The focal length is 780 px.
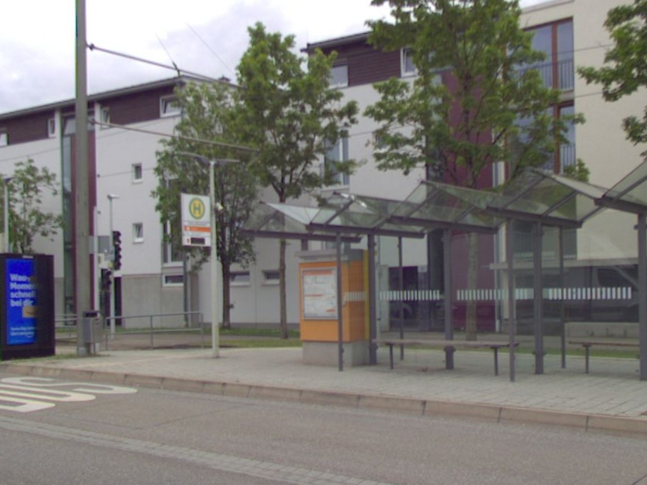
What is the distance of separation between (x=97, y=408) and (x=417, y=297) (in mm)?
5362

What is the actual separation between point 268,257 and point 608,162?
1405 cm

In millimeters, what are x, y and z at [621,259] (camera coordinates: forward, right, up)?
(24915, 9299, -544)

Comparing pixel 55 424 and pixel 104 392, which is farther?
pixel 104 392

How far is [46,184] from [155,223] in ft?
24.9

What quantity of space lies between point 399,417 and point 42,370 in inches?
331

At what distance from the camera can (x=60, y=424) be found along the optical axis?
9.78m

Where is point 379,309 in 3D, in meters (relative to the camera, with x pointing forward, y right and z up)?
(13.14, 0.93, -1.11)

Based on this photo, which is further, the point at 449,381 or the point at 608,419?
the point at 449,381

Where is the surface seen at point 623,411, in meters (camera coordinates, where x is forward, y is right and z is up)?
(8.45, 3.21, -1.77)

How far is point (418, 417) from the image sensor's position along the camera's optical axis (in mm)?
9449

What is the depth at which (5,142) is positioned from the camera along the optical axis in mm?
42539

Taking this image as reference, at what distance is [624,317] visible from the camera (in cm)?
2362

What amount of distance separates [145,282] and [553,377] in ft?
88.7

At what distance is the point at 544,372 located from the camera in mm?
11577

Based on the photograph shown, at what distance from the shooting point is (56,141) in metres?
39.1

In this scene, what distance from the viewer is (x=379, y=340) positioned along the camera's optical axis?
42.6 ft

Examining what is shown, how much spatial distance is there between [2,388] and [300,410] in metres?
6.38

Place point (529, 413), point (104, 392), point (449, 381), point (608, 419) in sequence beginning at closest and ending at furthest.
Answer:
point (608, 419) → point (529, 413) → point (449, 381) → point (104, 392)

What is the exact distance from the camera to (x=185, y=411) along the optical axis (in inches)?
406

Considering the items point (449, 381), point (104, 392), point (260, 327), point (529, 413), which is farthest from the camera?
point (260, 327)

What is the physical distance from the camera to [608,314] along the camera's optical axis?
24.0m

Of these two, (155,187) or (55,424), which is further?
(155,187)
